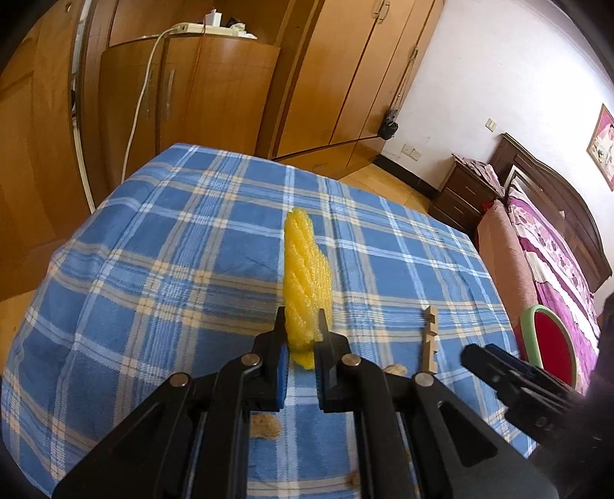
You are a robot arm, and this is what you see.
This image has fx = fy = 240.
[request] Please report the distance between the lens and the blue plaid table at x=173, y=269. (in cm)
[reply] 16.9 centimetres
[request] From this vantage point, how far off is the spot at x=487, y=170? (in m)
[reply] 1.366 metres
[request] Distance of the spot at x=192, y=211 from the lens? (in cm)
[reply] 21.9 centimetres
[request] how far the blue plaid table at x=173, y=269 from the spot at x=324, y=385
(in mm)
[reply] 154 millimetres
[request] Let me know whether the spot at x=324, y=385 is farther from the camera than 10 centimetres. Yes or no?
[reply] No
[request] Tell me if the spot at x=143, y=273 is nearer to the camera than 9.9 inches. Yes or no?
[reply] Yes
